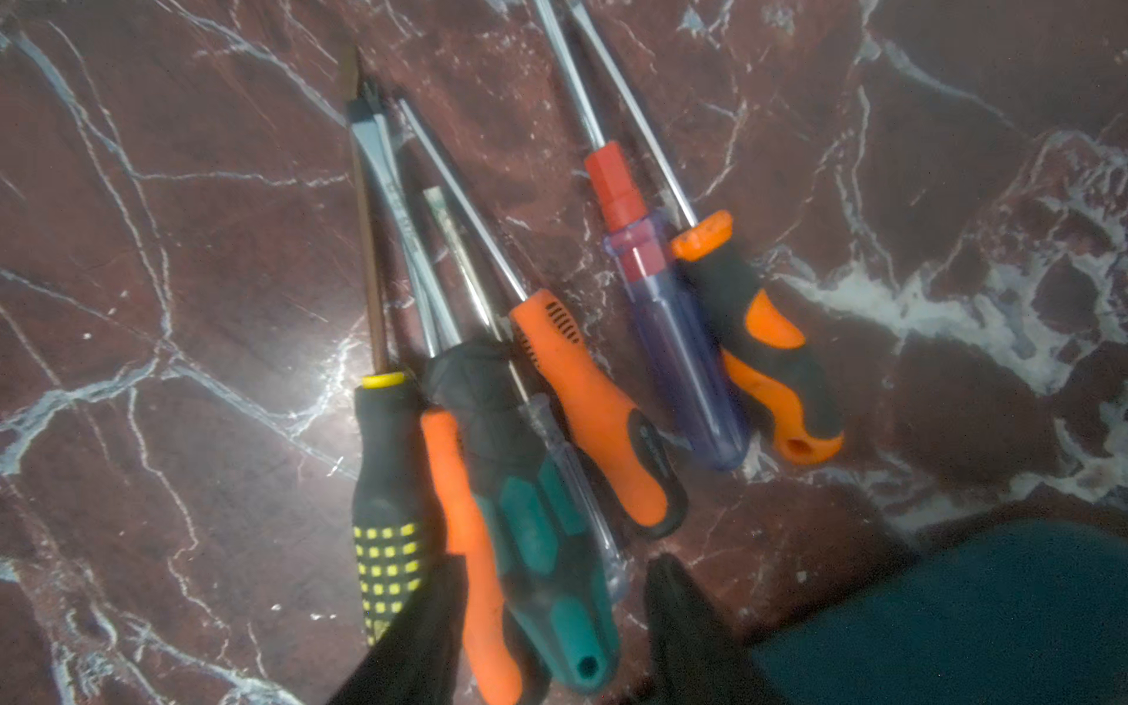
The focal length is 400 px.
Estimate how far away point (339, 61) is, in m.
0.124
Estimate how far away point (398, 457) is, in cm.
12.5
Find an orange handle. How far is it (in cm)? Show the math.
Location: (617, 436)
Endpoints: (520, 304), (679, 524)
Span in the image = √((679 - 520)² + (524 - 304)²) = 271 px
Actual span ≈ 8.1 cm
Depth = focal length · actual span / span in the image = 400 · 8.1 / 271 = 12.0 cm
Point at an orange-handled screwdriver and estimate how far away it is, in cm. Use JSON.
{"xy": [773, 368], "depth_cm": 11.7}
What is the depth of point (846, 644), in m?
0.133
